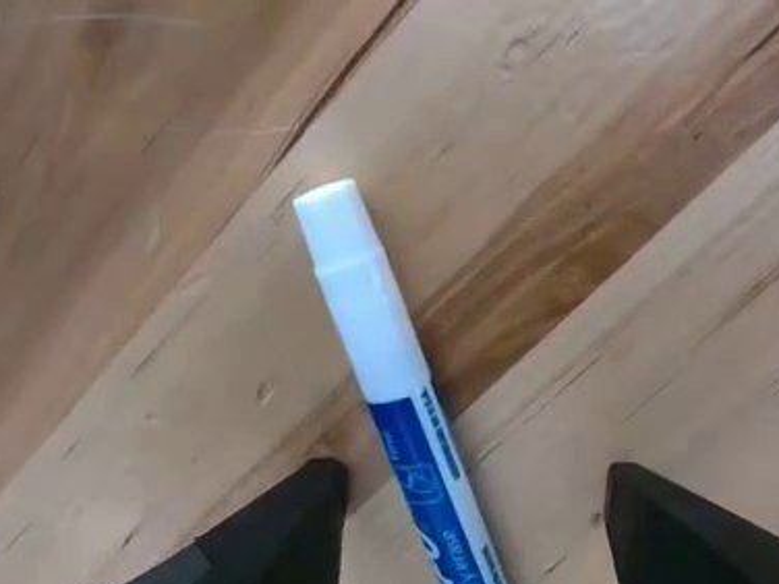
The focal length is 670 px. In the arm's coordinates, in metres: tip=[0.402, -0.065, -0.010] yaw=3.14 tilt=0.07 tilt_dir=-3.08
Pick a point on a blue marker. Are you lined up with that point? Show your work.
Blue marker: pixel (427, 498)
Spot straight below the gripper: (489, 495)
Error right in the picture ≈ -0.012 m
Error up in the picture ≈ 0.014 m
Picture right, in the arm's axes = (cos(yaw), sin(yaw)) = (cos(3.14), sin(3.14)) = (-1.000, 0.002)
Picture up, in the arm's axes = (-sin(yaw), cos(yaw)) = (-0.002, -1.000)
Move = error right × picture right + error up × picture up = -0.012 × (-1.000, 0.002) + 0.014 × (-0.002, -1.000) = (0.012, -0.014) m
Goal = tip + move = (0.402, -0.065) + (0.012, -0.014) = (0.414, -0.079) m
Length of the move = √(0.012² + (-0.014)²) = 0.018 m
Lined up (within 0.02 m)? 0.018 < 0.02, so yes
